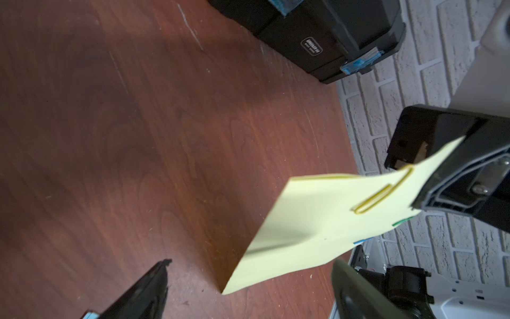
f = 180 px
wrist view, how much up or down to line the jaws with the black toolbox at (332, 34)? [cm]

Up 13.4 centimeters

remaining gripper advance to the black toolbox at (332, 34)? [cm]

29.9 centimeters

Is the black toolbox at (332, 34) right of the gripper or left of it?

Right

